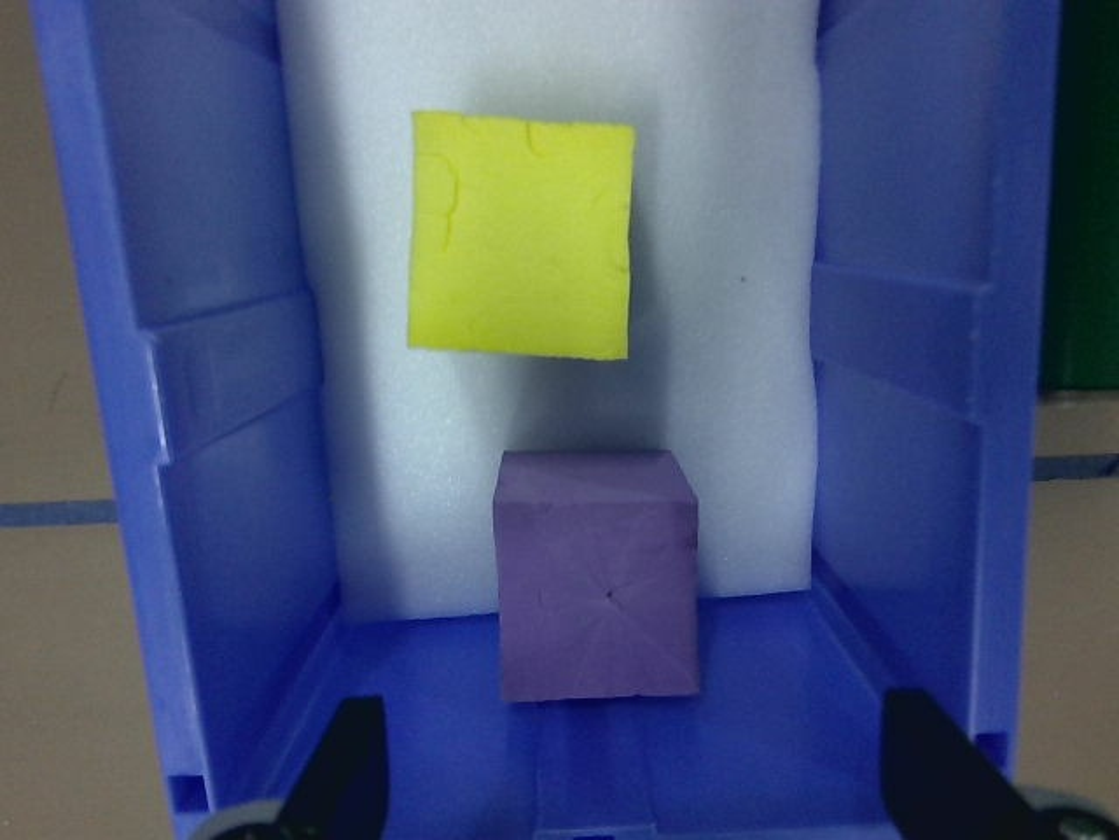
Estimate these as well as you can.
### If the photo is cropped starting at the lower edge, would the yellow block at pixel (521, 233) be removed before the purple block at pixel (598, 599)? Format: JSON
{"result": "no"}

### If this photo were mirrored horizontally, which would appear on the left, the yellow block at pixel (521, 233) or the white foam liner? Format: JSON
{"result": "the white foam liner"}

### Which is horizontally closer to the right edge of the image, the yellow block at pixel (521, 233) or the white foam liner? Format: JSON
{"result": "the white foam liner"}

